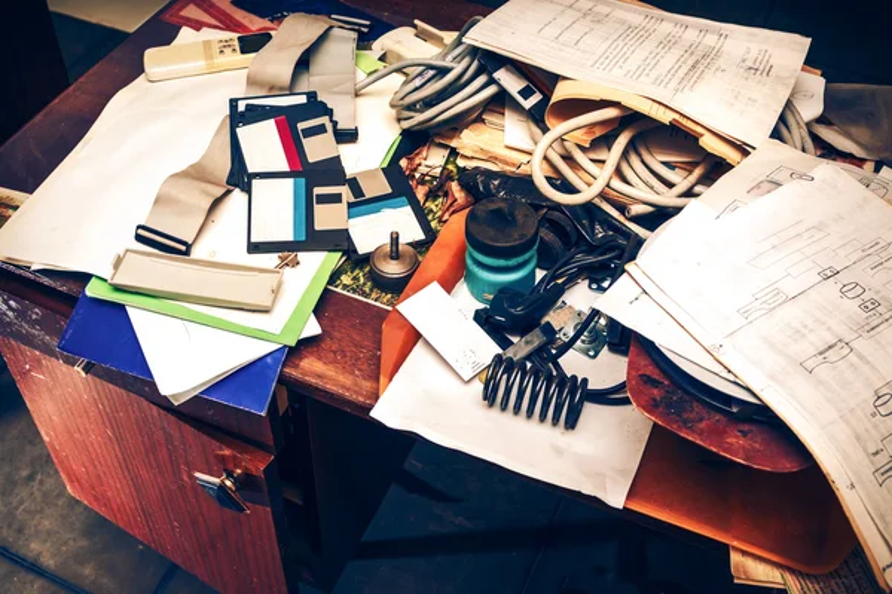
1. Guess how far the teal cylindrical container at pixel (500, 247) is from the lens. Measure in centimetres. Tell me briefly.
Measured from the camera, the teal cylindrical container at pixel (500, 247) is 106.6 centimetres away.
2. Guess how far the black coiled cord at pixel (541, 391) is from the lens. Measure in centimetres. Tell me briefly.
Measured from the camera, the black coiled cord at pixel (541, 391) is 105.1 centimetres away.
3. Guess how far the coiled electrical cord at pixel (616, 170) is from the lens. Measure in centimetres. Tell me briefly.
Measured from the camera, the coiled electrical cord at pixel (616, 170) is 117.5 centimetres away.
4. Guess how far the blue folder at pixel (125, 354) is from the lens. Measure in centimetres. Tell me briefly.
Measured from the camera, the blue folder at pixel (125, 354) is 108.7 centimetres away.
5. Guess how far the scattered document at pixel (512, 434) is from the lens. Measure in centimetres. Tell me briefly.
Measured from the camera, the scattered document at pixel (512, 434) is 103.3 centimetres away.
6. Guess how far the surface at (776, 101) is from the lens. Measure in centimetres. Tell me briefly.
Measured from the camera, the surface at (776, 101) is 116.2 centimetres away.
